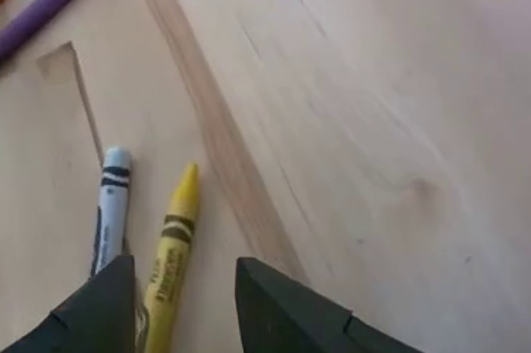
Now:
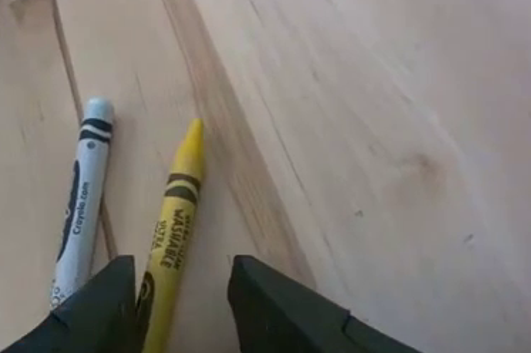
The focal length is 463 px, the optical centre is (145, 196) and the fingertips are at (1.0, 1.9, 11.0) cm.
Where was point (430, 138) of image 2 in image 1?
[427, 163]
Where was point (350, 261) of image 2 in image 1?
[353, 283]
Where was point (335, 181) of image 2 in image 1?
[335, 208]
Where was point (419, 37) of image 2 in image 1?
[412, 63]
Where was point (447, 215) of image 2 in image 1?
[445, 237]
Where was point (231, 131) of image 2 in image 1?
[236, 164]
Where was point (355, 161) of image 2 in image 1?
[354, 188]
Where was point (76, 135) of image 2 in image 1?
[98, 181]
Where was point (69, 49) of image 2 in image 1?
[89, 98]
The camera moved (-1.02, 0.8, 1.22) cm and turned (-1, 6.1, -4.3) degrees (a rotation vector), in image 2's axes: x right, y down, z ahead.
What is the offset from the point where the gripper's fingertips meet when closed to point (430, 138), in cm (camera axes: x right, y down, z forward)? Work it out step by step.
Same point in image 1: (427, 163)
Lens distortion: small
Corrected for the turn = (427, 163) rotated by (1, -6.1, 4.3) degrees = (365, 175)
Shift in x = 365 - 430 = -65 px
Pixels from centre = 365 - 145 = 220 px
Depth = (focal length · move right - pixels from centre · move ahead) / shift = (463 · (-1.02) - 220 · 1.22) / (-65) = (-472.26 - 268.4) / (-65) = -740.66 / (-65) = 11.4 cm
Right of the camera = (x - centre x) · depth / focal length = (430 - 145) · 11.4 / 463 = 7.0 cm
Down from the camera = (y - centre y) · depth / focal length = (138 - 196) · 11.4 / 463 = -1.4 cm
Offset = (right, down, depth) - fingertips = (7.0, -1.4, 11.4) - (1.0, 1.9, 11.0) = (6.0, -3.3, 0.4) cm
Between the fingers? no
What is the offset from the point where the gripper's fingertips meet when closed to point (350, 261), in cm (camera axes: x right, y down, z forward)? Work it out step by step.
Same point in image 1: (353, 283)
Lens distortion: small
Corrected for the turn = (353, 283) rotated by (1, -6.1, 4.3) degrees = (289, 284)
Shift in x = 289 - 350 = -61 px
Pixels from centre = 289 - 145 = 144 px
Depth = (focal length · move right - pixels from centre · move ahead) / shift = (463 · (-1.02) - 144 · 1.22) / (-61) = (-472.26 - 175.68) / (-61) = -647.94 / (-61) = 10.6 cm
Right of the camera = (x - centre x) · depth / focal length = (350 - 145) · 10.6 / 463 = 4.7 cm
Down from the camera = (y - centre y) · depth / focal length = (261 - 196) · 10.6 / 463 = 1.5 cm
Offset = (right, down, depth) - fingertips = (4.7, 1.5, 10.6) - (1.0, 1.9, 11.0) = (3.7, -0.4, -0.4) cm
Between the fingers? maybe
